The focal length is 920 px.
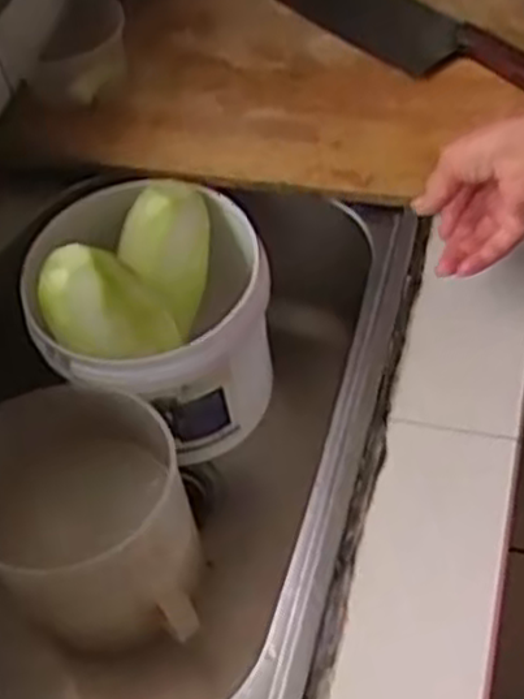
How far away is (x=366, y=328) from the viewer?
2.390 ft

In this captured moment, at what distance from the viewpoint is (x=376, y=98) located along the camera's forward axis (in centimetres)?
85.9

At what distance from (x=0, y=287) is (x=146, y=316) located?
0.766 feet

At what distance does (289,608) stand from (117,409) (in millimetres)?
263

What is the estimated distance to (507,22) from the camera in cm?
90.7

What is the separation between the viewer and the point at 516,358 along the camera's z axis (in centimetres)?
69.8

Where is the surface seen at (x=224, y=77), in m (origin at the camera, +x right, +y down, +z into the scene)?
(-0.034, -0.259, 0.900)

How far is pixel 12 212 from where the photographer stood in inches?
33.97

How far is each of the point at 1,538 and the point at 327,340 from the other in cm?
37.2

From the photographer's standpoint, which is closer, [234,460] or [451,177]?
[451,177]

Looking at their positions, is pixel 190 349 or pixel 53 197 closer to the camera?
pixel 190 349

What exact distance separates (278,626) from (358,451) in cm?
13.9

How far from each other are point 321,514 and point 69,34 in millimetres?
589

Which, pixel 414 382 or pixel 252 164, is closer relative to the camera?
pixel 414 382

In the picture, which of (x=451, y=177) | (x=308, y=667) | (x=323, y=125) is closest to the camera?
(x=308, y=667)

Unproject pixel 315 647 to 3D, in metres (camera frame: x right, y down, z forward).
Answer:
(0.034, 0.185, 0.567)

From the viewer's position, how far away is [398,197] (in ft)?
2.613

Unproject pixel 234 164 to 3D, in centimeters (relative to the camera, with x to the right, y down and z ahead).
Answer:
(-2.2, -16.2, 82.6)

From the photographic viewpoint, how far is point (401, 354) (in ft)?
2.335

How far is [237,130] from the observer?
0.851m

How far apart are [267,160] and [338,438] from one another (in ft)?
0.914

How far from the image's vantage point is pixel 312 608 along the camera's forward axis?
0.578 meters

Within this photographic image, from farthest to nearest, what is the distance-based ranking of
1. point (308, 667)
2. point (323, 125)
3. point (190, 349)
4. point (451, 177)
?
point (323, 125) → point (190, 349) → point (451, 177) → point (308, 667)
